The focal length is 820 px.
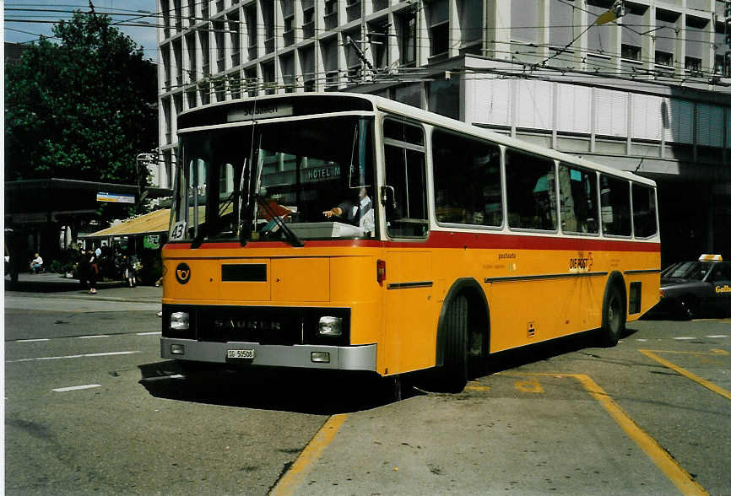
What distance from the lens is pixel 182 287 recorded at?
7824mm

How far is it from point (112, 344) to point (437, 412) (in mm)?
7218

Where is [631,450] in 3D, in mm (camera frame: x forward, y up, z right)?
(6043, -1491, 1965)

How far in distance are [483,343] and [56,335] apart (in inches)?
339

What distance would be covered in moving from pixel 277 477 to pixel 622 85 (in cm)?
2609

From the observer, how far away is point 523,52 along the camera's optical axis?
25.6m

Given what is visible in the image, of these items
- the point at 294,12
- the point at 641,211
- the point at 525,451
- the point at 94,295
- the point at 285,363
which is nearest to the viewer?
the point at 525,451

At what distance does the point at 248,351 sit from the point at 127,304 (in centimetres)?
1763

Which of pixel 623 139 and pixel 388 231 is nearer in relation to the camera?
pixel 388 231

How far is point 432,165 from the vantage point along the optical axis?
8.12 metres

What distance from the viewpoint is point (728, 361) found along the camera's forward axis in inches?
443

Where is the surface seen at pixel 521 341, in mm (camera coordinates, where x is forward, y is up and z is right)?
(10070, -1147, 1915)

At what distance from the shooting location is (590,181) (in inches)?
495

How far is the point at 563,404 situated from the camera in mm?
7824

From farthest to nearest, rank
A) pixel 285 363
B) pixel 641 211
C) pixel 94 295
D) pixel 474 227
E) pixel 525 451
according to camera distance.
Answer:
pixel 94 295
pixel 641 211
pixel 474 227
pixel 285 363
pixel 525 451

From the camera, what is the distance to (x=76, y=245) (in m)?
48.4

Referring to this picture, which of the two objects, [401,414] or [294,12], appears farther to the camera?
[294,12]

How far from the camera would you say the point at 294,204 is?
7.38 metres

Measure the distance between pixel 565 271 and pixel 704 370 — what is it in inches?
87.1

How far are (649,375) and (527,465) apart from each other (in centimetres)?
483

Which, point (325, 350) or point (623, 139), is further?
point (623, 139)

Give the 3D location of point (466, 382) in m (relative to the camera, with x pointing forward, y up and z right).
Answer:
(8.67, -1.43, 1.07)

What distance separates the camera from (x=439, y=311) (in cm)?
812
